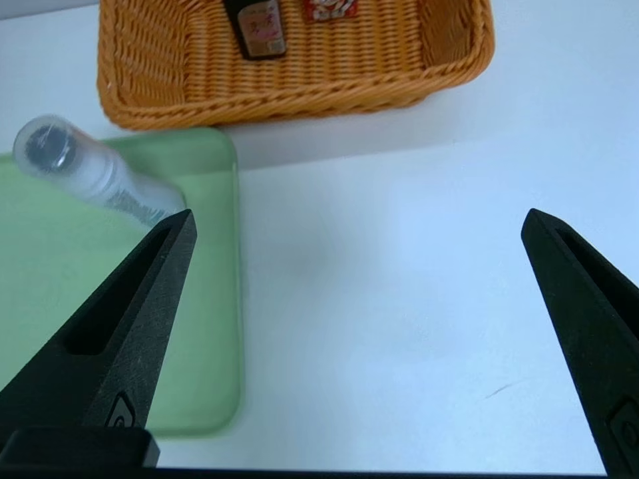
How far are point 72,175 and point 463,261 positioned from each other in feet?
0.949

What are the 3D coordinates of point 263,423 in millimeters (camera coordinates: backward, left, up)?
(-347, 45, -149)

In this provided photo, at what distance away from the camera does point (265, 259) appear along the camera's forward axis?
376mm

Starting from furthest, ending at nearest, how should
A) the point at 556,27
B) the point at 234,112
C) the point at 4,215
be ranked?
the point at 4,215 → the point at 556,27 → the point at 234,112

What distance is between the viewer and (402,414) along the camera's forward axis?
0.335 metres

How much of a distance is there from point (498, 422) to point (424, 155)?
0.224 meters

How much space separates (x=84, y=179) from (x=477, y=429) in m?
0.327

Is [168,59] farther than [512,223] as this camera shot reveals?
Yes

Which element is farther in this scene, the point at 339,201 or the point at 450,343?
the point at 339,201

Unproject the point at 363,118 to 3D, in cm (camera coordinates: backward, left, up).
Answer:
(-39.3, -4.0, 11.0)

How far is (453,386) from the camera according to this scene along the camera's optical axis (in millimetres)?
334

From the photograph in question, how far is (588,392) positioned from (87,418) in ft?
0.302

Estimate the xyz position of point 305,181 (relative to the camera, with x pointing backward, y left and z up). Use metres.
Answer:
(-0.387, 0.012, 0.051)

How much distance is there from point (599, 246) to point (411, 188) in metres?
0.156

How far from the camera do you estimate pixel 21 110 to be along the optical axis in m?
0.443

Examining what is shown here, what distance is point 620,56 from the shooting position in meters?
0.376

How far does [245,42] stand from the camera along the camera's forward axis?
378 millimetres

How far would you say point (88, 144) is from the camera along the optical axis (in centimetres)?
26.5

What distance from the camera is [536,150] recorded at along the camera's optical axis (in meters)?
0.367

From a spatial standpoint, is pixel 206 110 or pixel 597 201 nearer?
pixel 206 110

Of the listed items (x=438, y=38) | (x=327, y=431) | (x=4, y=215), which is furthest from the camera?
(x=4, y=215)

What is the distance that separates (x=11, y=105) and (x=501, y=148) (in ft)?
1.595

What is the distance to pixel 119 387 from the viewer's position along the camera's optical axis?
73mm
